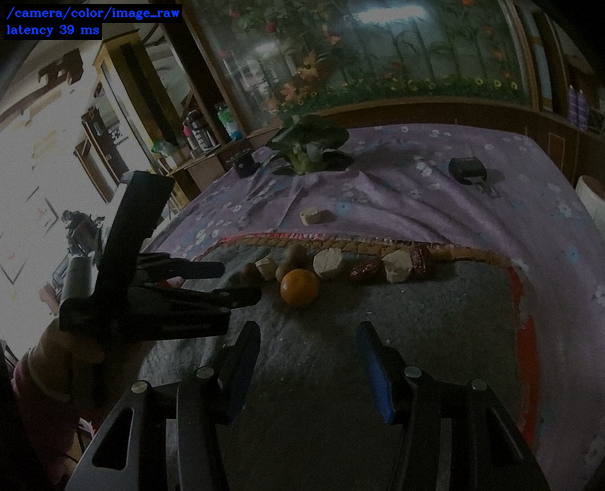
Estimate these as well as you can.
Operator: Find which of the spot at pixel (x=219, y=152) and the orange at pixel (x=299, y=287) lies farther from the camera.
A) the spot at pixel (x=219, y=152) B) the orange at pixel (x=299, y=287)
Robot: A
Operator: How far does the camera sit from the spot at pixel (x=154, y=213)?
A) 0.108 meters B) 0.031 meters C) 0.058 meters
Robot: A
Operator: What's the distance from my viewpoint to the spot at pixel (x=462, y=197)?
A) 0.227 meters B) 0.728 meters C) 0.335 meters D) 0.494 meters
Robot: A
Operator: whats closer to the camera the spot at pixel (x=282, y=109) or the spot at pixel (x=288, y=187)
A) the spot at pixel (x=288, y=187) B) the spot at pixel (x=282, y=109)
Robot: A
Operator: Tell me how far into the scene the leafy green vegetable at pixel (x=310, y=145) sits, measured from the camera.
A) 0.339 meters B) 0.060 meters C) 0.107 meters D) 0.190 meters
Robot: A
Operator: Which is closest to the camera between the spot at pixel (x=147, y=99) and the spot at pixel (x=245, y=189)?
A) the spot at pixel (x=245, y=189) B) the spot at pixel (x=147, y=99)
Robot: A
